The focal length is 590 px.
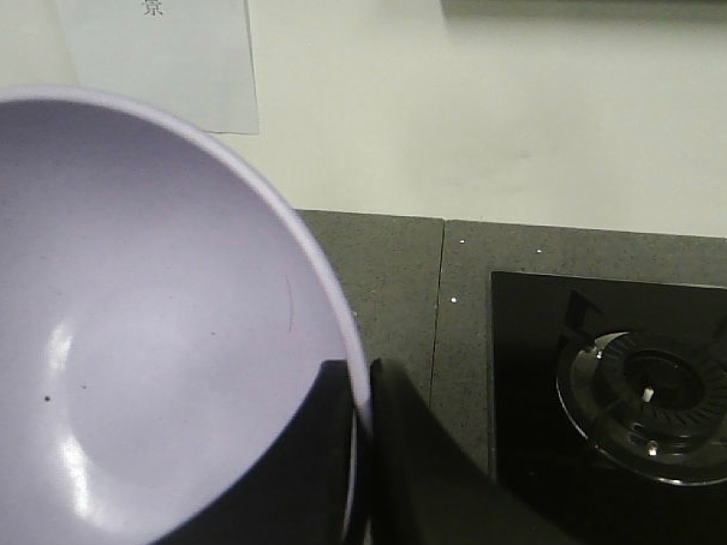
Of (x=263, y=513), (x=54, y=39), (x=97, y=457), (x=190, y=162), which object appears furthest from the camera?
(x=54, y=39)

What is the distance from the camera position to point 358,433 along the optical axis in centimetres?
11.1

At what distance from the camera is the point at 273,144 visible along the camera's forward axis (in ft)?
2.545

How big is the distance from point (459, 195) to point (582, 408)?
332 mm

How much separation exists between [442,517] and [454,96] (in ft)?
2.222

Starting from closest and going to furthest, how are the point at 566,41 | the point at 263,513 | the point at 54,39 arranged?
the point at 263,513 → the point at 566,41 → the point at 54,39

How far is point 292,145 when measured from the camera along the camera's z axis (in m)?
0.773

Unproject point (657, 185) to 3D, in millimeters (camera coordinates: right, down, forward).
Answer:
(360, -107, 732)

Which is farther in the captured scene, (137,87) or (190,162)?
(137,87)

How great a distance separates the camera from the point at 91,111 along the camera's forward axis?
13.1 cm

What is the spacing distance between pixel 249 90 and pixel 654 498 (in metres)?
0.601

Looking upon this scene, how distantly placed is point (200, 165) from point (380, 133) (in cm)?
61.9

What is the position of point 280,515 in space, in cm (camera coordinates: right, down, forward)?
(-0.9, 2.7, 6.7)

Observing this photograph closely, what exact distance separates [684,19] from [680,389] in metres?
0.372

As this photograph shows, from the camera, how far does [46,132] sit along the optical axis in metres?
0.138

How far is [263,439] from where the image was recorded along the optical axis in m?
0.162

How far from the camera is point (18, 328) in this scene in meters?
0.170

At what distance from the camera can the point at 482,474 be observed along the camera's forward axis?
8.0cm

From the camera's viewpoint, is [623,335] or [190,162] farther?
[623,335]

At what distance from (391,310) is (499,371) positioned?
14.1 centimetres

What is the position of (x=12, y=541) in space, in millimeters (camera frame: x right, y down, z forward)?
(-89, 68, 153)

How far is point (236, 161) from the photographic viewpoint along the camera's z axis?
0.126m

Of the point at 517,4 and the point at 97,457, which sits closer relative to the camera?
the point at 97,457
